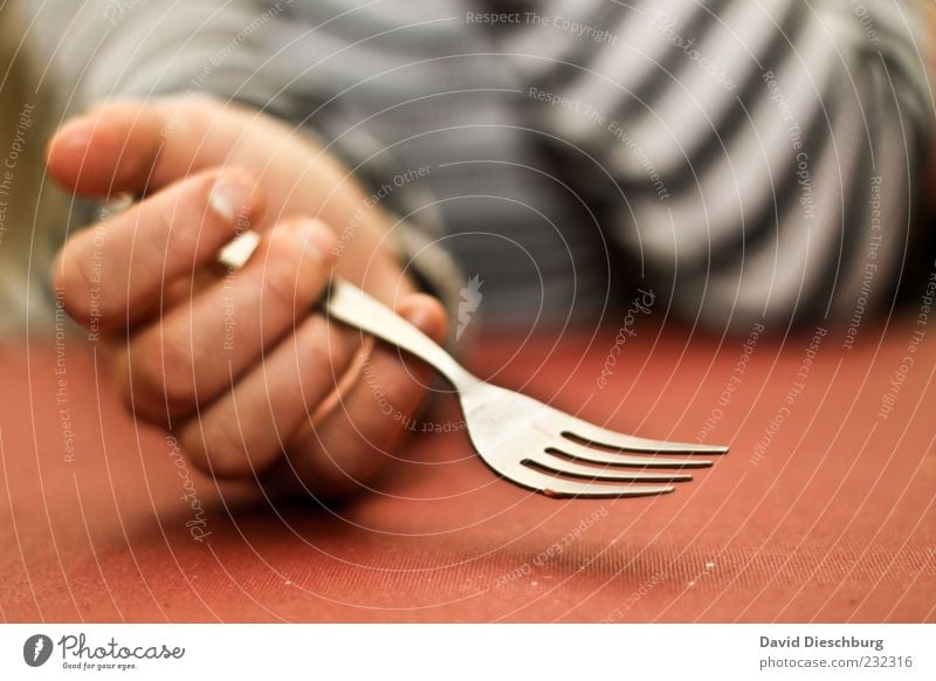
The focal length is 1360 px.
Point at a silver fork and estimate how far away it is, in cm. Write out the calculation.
Position in the image: (527, 422)
Edges: (327, 307), (663, 493)
Apparent size = √((663 - 327)² + (493 - 307)²) = 384 px
True size ≈ 10.0 cm
Distance from the camera = focal length × true size / apparent size = 1360 × 10.0 / 384 = 35.4 cm
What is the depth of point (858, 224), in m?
0.368
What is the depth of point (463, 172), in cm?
35.7
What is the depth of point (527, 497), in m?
0.355
